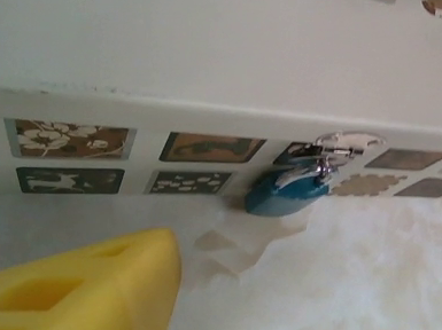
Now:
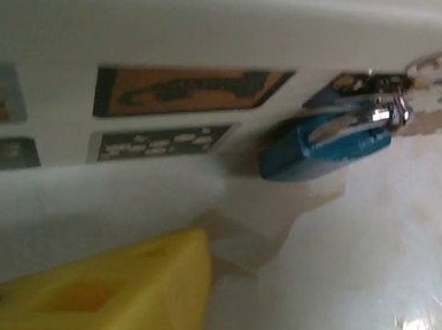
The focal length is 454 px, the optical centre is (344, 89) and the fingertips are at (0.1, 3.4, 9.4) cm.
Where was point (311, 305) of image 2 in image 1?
[275, 302]
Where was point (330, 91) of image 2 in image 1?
[287, 153]
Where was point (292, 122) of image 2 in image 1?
[266, 173]
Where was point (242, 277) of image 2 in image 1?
[230, 276]
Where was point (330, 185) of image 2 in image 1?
[296, 221]
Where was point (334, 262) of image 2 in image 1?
[294, 276]
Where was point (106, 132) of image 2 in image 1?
[161, 170]
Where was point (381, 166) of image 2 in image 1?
[335, 213]
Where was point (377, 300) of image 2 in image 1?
[323, 307]
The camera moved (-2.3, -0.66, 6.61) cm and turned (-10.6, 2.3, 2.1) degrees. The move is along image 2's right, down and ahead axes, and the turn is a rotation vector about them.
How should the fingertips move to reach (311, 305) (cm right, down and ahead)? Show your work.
Match in image 1: (275, 302)
Lens distortion: small
Without the rotation = (275, 302) rotated by (10.6, -2.3, -2.1) degrees = (267, 210)
Parallax in y = 210 - 305 = -95 px
Pixels from centre = 210 - 89 = 121 px
Depth = (focal length · move down - pixels from centre · move ahead) / parallax = (454 · (-0.66) - 121 · 6.61) / (-95) = (-299.64 - 799.81) / (-95) = -1099.45 / (-95) = 11.6 cm
Right of the camera = (x - centre x) · depth / focal length = (311 - 344) · 11.6 / 454 = -0.8 cm
Down from the camera = (y - centre y) · depth / focal length = (305 - 89) · 11.6 / 454 = 5.5 cm
From the fingertips = (right, down, depth) - fingertips = (-0.8, 5.5, 11.6) - (0.1, 3.4, 9.4) = (-0.9, 2.1, 2.2) cm
Between the fingers? no
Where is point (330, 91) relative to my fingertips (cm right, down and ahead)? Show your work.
Match in image 1: (287, 153)
Lens distortion: small
Without the rotation = (287, 153) rotated by (10.6, -2.3, -2.1) degrees = (270, 71)
Parallax in x = 270 - 330 = -60 px
Pixels from centre = 270 - 344 = -74 px
Depth = (focal length · move right - pixels from centre · move ahead) / parallax = (454 · (-2.3) - (-74) · 6.61) / (-60) = (-1044.2 - (-489.14)) / (-60) = -555.06 / (-60) = 9.3 cm
Right of the camera = (x - centre x) · depth / focal length = (330 - 344) · 9.3 / 454 = -0.3 cm
Down from the camera = (y - centre y) · depth / focal length = (91 - 89) · 9.3 / 454 = 0.0 cm
From the fingertips = (right, down, depth) - fingertips = (-0.3, 0.0, 9.3) - (0.1, 3.4, 9.4) = (-0.4, -3.4, -0.1) cm
Between the fingers? no
